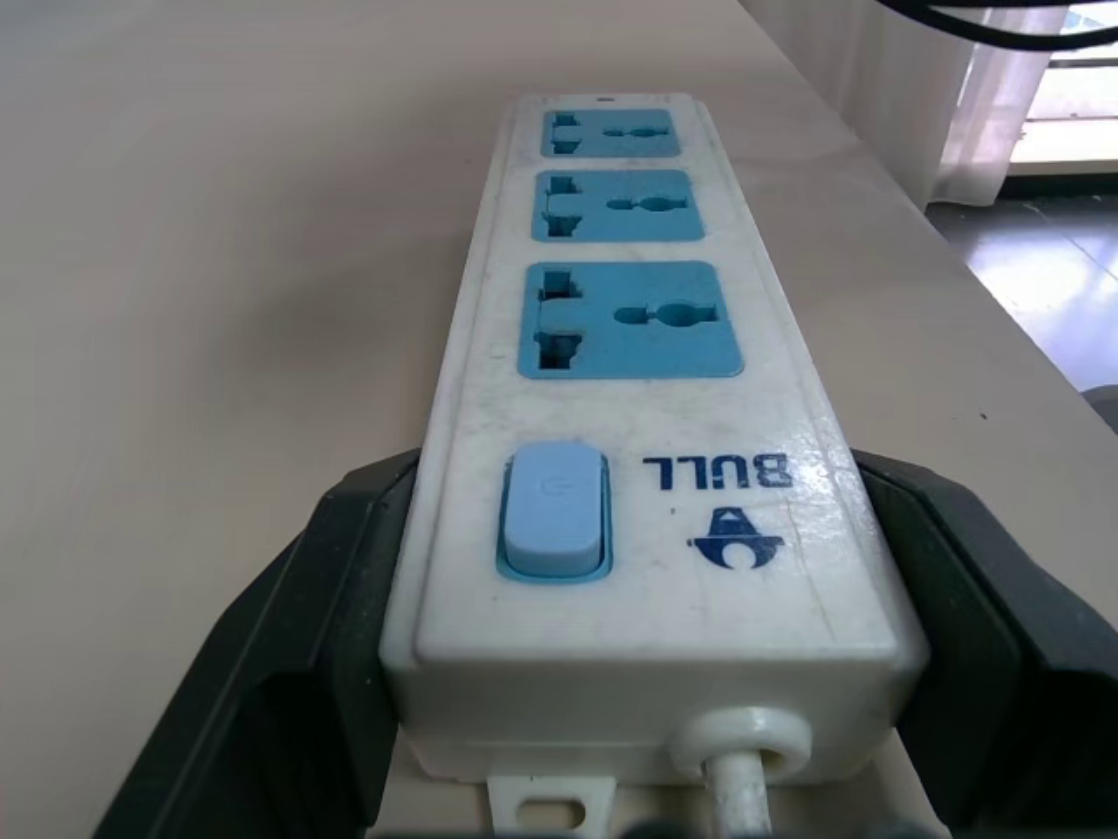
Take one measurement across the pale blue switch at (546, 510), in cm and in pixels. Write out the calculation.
Real size ≈ 1.0 cm
Edge pixels: (505, 510), (601, 510)
Size in pixels = 601 - 505 = 96 px
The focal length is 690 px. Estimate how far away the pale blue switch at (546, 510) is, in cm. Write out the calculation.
Distance = focal length · real size / size in pixels = 690 · 1.0 / 96 = 7.2 cm
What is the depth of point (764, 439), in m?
0.09
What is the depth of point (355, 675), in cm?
6.4
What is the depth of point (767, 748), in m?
0.07
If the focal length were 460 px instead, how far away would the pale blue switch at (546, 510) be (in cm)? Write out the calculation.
Distance = focal length · real size / size in pixels = 460 · 1.0 / 96 = 4.8 cm
